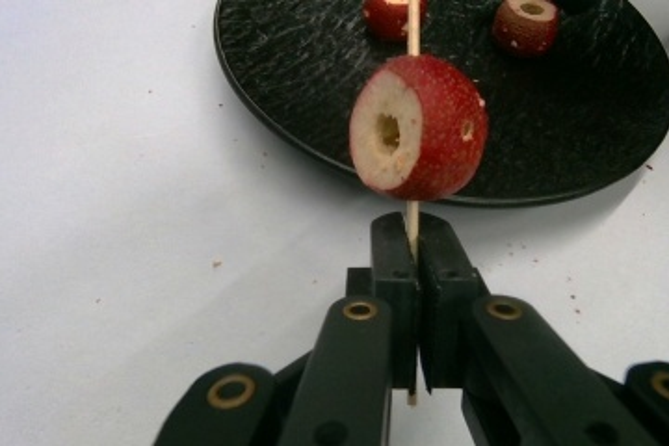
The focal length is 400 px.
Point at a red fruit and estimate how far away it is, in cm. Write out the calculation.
Location: (420, 116)
Opposite edges: (401, 197), (435, 58)
Size in pixels = √((435 − 401)² + (197 − 58)²) = 143 px
Physical size ≈ 2.7 cm
Distance = focal length × physical size / size in pixels = 400 × 2.7 / 143 = 7.6 cm
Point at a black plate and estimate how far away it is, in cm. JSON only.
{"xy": [582, 103], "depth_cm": 17.8}
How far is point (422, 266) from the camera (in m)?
0.084
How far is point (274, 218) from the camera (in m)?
0.148
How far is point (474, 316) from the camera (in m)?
0.067
